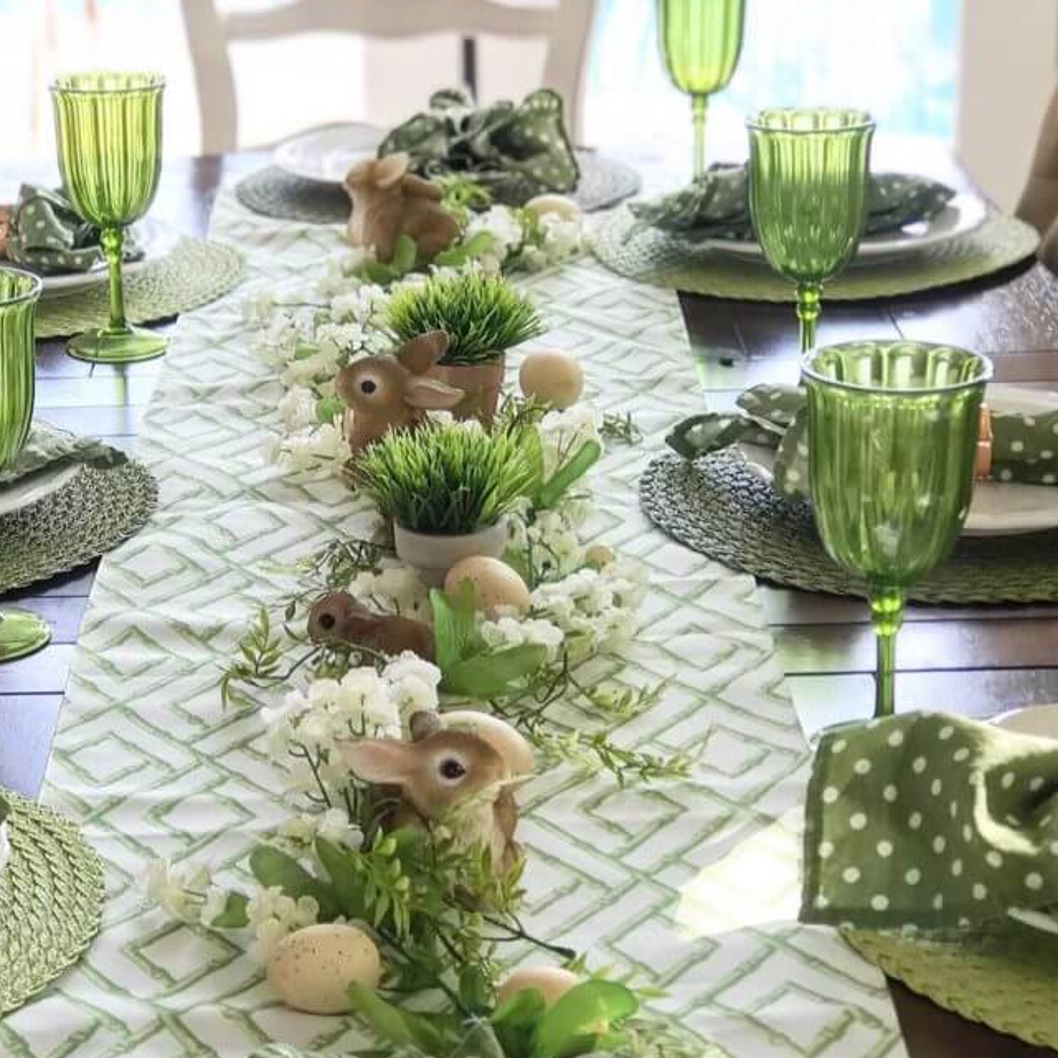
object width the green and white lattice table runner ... 0.4 meters
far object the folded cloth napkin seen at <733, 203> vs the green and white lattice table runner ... The folded cloth napkin
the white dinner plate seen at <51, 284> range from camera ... 2.7 meters
